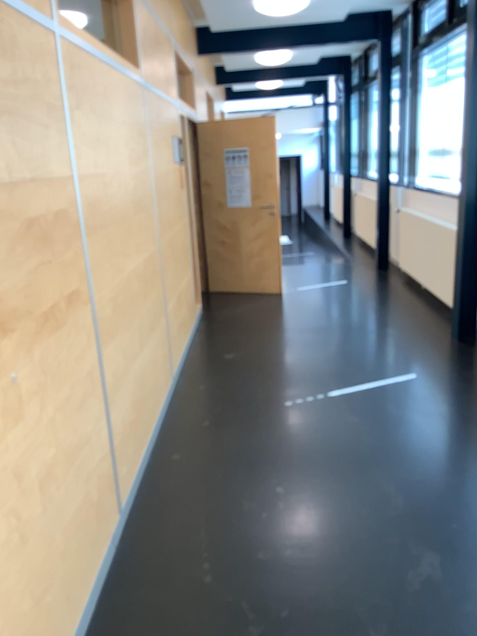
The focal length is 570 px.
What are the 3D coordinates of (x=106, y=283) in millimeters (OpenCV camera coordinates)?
(-582, -154, 2506)

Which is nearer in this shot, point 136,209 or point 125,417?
point 125,417

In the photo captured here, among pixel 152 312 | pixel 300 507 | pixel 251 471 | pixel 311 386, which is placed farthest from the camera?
pixel 311 386

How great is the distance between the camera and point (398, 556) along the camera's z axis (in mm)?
2272

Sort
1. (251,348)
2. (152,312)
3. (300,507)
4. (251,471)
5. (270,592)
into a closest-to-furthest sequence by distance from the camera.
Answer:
(270,592)
(300,507)
(251,471)
(152,312)
(251,348)

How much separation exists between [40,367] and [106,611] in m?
0.99

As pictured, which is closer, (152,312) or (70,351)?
(70,351)

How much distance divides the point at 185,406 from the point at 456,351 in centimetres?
220

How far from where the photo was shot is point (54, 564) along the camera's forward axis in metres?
1.76

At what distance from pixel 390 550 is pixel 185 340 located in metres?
2.72

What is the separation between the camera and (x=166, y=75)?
4799 mm

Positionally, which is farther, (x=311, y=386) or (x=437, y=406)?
(x=311, y=386)

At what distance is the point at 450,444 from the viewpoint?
10.1ft

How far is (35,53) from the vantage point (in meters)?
1.80

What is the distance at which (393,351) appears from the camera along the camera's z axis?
4516mm

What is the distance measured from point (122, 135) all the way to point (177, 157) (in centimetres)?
202

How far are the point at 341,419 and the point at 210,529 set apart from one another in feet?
4.07

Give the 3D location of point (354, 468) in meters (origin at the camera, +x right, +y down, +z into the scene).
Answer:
(0.60, 0.77, 2.91)

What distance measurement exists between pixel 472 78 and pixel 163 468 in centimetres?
355

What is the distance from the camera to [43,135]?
1837 millimetres

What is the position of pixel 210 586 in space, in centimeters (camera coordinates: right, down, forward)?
(-11, 103, 218)

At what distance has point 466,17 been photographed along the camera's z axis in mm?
4234

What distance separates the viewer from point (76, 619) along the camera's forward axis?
1.91m
